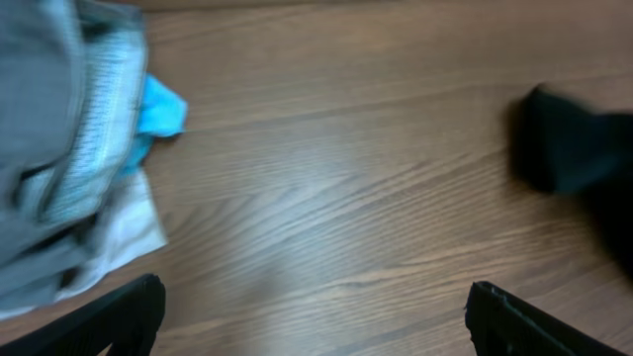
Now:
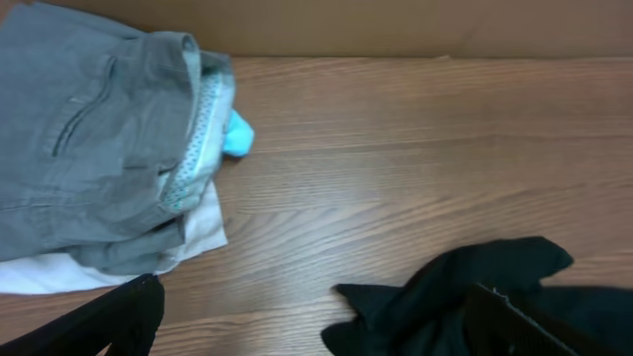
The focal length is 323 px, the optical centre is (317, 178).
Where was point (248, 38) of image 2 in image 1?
out of view
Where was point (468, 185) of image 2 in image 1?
[447, 146]
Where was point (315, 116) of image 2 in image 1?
[263, 79]
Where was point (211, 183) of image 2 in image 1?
[137, 173]
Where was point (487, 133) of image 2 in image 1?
[465, 85]
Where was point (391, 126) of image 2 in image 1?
[355, 84]
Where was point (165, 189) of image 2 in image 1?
[48, 192]
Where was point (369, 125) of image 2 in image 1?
[330, 85]
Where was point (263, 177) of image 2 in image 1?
[206, 159]
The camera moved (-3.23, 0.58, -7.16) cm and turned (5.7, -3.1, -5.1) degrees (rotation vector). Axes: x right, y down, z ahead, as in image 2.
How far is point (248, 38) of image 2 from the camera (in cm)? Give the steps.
In image 1: out of view, so can't triangulate
Estimated depth ≈ 47.1 cm
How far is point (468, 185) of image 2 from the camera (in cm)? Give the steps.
In image 1: (447, 146)
Lens distortion: small
With the camera's turn undone = (447, 146) rotated by (-5.7, 3.1, 5.1) degrees = (468, 191)
Disparity in y = 191 - 185 = 6 px, too small to triangulate
Estimated depth ≈ 51.6 cm
